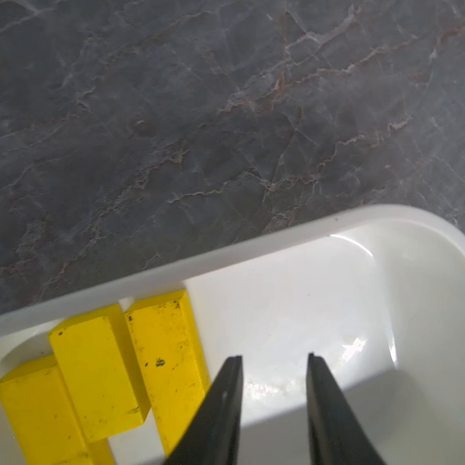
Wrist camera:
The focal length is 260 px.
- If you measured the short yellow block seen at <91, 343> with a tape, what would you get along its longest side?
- 2.4 inches, roughly.
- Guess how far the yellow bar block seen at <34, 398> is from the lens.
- It's roughly 5.1 inches from the lens.
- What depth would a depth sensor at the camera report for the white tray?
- Around 6.3 inches.
